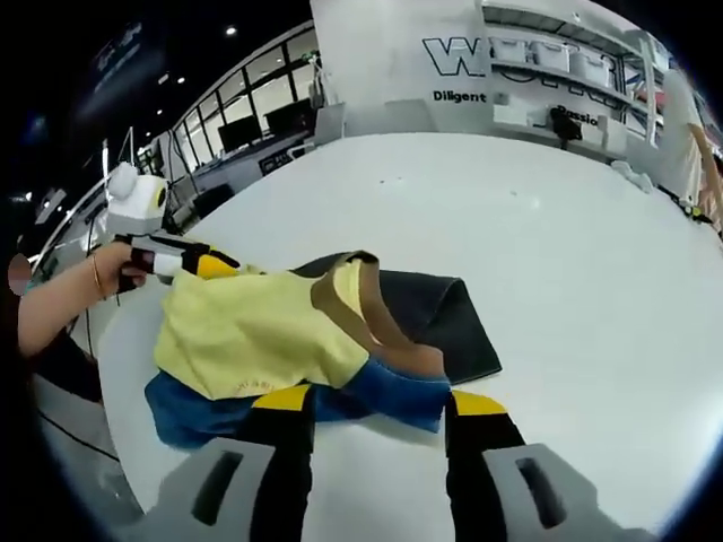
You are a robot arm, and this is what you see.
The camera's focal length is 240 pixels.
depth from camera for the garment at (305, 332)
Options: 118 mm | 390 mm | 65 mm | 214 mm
118 mm
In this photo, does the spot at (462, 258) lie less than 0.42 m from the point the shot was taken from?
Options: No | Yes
Yes
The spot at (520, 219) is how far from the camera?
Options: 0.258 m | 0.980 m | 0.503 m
0.258 m
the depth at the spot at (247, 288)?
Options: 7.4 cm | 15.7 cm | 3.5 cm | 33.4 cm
15.7 cm
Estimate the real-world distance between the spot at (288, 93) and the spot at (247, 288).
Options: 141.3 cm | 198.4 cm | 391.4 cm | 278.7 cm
391.4 cm
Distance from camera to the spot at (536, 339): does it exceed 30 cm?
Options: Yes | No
No
